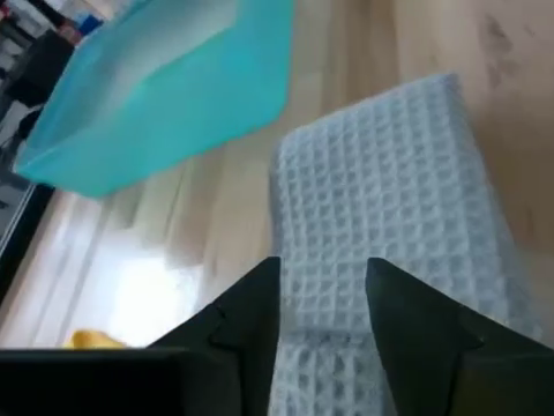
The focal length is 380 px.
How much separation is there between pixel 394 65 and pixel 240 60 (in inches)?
3.69

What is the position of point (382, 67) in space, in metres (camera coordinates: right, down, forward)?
(0.066, -0.087, 0.229)

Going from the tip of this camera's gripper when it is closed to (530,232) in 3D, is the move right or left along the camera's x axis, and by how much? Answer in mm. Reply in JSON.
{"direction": "right", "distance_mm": 81}

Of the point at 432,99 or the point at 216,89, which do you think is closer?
the point at 432,99

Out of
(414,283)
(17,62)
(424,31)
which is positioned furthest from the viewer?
(17,62)

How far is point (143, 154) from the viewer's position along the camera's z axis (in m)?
0.31

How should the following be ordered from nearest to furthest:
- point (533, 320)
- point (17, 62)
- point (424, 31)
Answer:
point (533, 320) → point (424, 31) → point (17, 62)

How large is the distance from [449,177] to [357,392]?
8.3 centimetres

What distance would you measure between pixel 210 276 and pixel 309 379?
4.44 inches

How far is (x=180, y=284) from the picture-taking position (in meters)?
0.24

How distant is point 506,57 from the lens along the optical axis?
0.18 metres

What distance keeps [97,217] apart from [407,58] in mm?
298

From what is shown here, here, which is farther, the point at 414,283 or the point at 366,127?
the point at 366,127

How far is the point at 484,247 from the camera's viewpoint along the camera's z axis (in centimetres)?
11.9

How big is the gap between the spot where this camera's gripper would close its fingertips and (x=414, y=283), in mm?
29

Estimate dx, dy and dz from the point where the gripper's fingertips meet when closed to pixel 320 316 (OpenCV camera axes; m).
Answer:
(0.001, 0.021, 0.032)

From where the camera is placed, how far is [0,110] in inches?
115.74

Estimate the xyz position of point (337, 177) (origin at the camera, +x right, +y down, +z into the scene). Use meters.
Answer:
(0.027, -0.014, 0.166)

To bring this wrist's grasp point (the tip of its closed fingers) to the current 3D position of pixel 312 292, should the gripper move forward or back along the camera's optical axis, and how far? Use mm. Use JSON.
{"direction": "forward", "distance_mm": 39}

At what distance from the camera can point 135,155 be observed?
0.31m

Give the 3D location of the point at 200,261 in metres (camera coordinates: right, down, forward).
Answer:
(-0.049, 0.034, 0.242)

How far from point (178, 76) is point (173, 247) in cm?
11.4

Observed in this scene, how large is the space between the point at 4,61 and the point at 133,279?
380.1cm

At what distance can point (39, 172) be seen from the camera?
33.8 centimetres

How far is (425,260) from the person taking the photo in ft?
0.42

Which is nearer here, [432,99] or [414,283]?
[414,283]

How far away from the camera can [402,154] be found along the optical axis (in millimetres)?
153
